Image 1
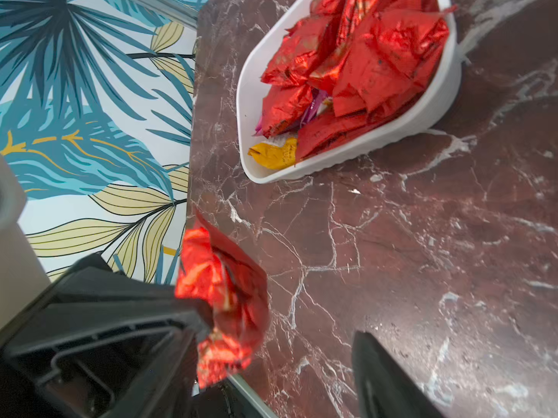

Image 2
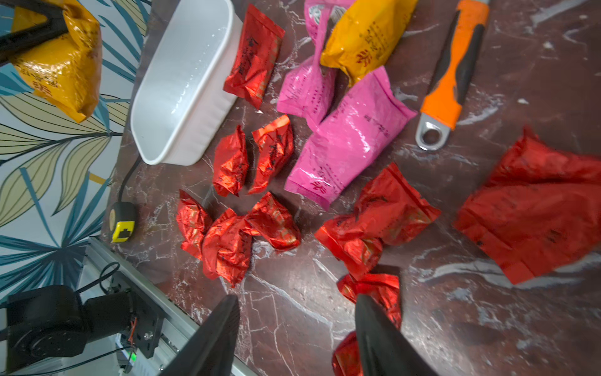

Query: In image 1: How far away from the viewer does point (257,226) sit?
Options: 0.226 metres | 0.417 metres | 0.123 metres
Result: 0.417 metres
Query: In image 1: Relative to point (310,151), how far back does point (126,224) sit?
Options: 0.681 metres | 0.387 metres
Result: 0.387 metres
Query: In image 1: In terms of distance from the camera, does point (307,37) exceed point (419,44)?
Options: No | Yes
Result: Yes
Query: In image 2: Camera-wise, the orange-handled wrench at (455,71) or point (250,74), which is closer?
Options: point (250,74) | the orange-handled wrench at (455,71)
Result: the orange-handled wrench at (455,71)
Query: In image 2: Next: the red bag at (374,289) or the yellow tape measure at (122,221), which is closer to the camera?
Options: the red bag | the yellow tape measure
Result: the red bag
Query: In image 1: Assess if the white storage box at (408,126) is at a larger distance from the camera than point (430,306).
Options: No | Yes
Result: No
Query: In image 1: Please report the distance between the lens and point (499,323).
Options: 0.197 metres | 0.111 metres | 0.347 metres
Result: 0.197 metres
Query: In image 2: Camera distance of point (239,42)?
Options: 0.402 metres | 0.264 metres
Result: 0.264 metres
